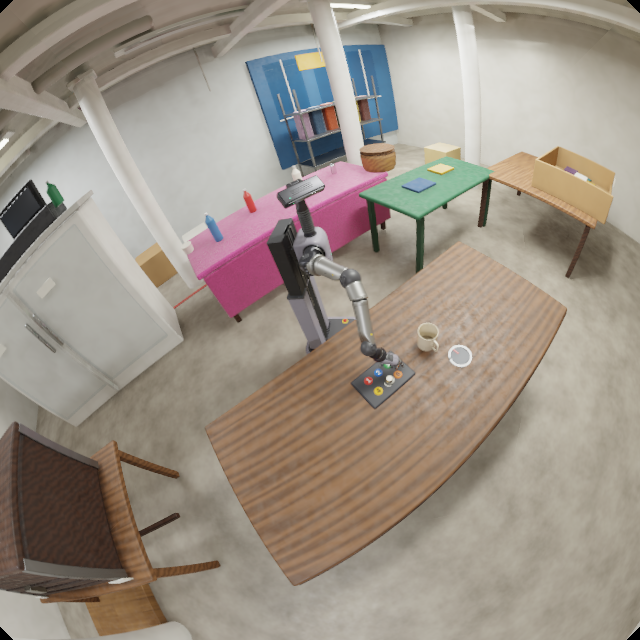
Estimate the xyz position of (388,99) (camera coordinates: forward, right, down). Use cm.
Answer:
(462.2, 160.7, -517.2)

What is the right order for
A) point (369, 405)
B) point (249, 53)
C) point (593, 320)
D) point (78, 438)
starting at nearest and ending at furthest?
point (369, 405) → point (593, 320) → point (78, 438) → point (249, 53)

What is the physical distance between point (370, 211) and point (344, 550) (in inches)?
106.53

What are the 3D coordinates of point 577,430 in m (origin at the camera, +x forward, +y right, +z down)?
(1.232, 1.968, 0.845)

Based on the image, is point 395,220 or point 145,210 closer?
point 145,210

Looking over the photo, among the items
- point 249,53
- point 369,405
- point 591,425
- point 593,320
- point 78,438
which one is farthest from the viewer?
point 249,53

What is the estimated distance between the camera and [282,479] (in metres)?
0.99

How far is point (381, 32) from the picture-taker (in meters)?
3.33

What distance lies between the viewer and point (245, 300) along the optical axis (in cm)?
254.8

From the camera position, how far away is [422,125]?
4.69 meters

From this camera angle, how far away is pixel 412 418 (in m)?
1.03

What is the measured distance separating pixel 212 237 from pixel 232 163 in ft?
8.17

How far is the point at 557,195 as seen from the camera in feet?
5.79

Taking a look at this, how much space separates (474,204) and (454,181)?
1361 millimetres

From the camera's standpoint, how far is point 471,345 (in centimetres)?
116.8

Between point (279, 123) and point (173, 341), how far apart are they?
162.13 inches

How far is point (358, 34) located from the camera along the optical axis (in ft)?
10.72

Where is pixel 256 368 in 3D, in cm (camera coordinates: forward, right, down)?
(233.2, -57.2, 43.7)

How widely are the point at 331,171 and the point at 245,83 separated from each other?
106.20 inches

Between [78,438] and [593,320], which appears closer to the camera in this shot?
[593,320]

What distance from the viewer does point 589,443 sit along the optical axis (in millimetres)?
1125

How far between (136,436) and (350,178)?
11.774 ft
